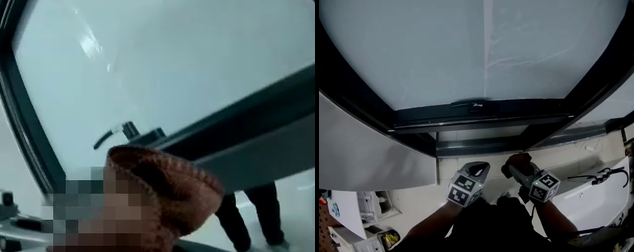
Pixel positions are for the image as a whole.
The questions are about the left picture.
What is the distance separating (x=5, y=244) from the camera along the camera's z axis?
0.278ft

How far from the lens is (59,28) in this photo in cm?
38.8

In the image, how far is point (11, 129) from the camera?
1.541 ft

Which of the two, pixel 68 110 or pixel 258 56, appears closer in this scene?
pixel 258 56

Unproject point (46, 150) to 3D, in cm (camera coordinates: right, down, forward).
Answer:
(-41.8, 8.1, 50.0)

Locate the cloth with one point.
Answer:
(154, 202)

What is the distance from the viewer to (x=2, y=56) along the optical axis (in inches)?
19.30

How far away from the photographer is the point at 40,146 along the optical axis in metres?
0.489

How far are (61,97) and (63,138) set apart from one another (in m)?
0.139

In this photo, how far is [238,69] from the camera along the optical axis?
0.256 meters

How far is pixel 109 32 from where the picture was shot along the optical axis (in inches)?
13.00

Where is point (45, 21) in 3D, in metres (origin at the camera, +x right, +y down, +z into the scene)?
(-0.344, -0.365, 0.405)

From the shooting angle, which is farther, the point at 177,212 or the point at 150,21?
the point at 150,21

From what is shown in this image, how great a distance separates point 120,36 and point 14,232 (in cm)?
38.6

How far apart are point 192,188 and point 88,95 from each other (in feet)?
1.260

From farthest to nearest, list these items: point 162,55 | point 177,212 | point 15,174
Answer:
point 15,174
point 162,55
point 177,212

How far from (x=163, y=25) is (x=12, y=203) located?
1.279ft

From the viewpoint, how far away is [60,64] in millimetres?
407
